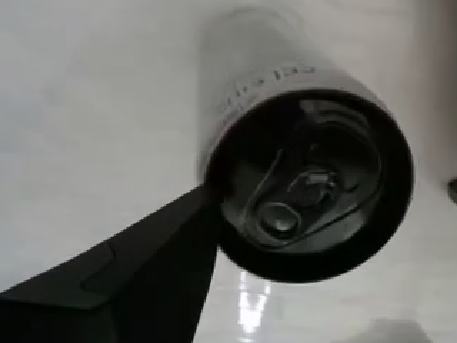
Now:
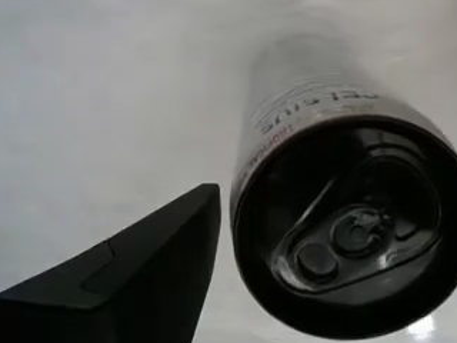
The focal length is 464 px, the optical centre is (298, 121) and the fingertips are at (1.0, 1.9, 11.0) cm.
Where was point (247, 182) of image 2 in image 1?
[217, 145]
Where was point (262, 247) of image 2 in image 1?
[229, 210]
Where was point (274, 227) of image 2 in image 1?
[240, 189]
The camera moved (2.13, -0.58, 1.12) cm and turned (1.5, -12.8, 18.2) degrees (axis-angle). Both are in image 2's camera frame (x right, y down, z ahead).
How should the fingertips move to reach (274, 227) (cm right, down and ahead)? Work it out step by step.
In image 1: (240, 189)
Lens distortion: small
With the camera's turn undone = (240, 189) rotated by (-1.5, 12.8, -18.2) degrees = (369, 200)
Shift in x = 369 - 274 = 95 px
Pixels from centre = 369 - 298 = 71 px
Depth = (focal length · move right - pixels from centre · move ahead) / shift = (464 · 2.13 - 71 · 1.12) / 95 = (988.32 - 79.52) / 95 = 908.8 / 95 = 9.6 cm
Right of the camera = (x - centre x) · depth / focal length = (274 - 298) · 9.6 / 464 = -0.5 cm
Down from the camera = (y - centre y) · depth / focal length = (227 - 121) · 9.6 / 464 = 2.2 cm
Offset = (right, down, depth) - fingertips = (-0.5, 2.2, 9.6) - (1.0, 1.9, 11.0) = (-1.5, 0.3, -1.4) cm
If I closed now, would that point be between the fingertips? yes
